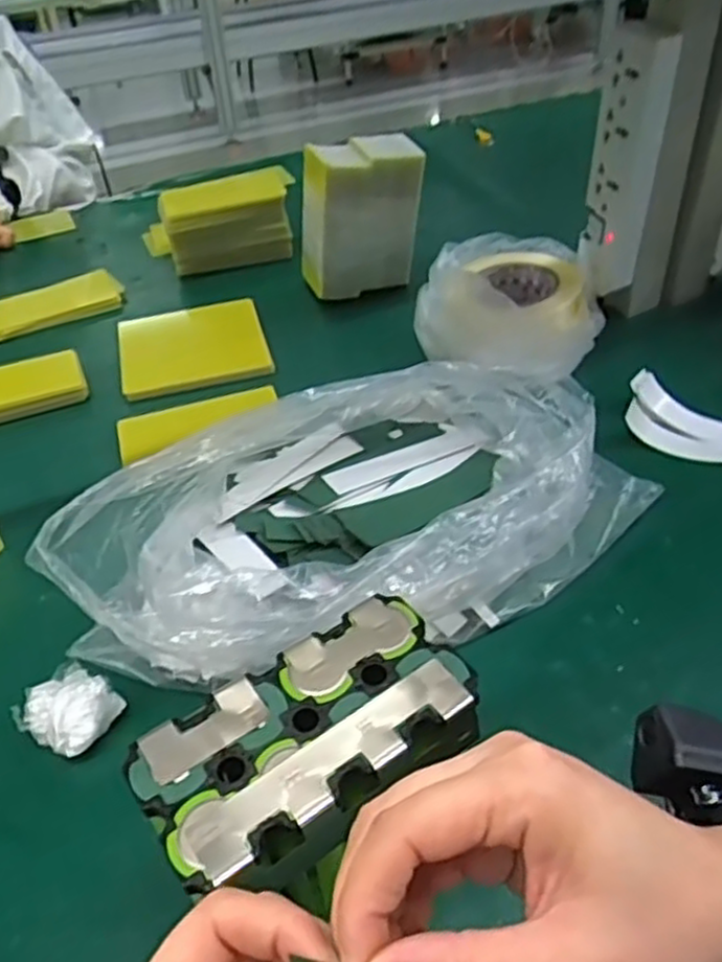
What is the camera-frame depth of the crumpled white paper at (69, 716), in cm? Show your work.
Edge pixels: (100, 674), (41, 747)
Actual size parallel to the image plane ≈ 5.6 cm
Size in pixels = √((100 - 41)² + (747 - 674)²) = 94 px
Focal length ≈ 770 px
Depth = focal length × actual size / size in pixels = 770 × 5.6 / 94 = 45.9 cm
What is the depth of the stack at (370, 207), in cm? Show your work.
Edge pixels: (357, 136), (357, 297)
Actual size parallel to the image plane ≈ 17.0 cm
Size in pixels = 297 - 136 = 161 px
Depth = focal length × actual size / size in pixels = 770 × 17.0 / 161 = 81.3 cm
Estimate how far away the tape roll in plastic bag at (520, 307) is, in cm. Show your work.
Edge pixels: (413, 319), (605, 319)
Actual size parallel to the image plane ≈ 18.1 cm
Size in pixels = 605 - 413 = 192 px
Depth = focal length × actual size / size in pixels = 770 × 18.1 / 192 = 72.6 cm
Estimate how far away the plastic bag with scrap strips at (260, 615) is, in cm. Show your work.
Edge pixels: (83, 612), (656, 484)
Actual size parallel to the image plane ≈ 40.7 cm
Size in pixels = √((656 - 83)² + (612 - 484)²) = 587 px
Depth = focal length × actual size / size in pixels = 770 × 40.7 / 587 = 53.4 cm
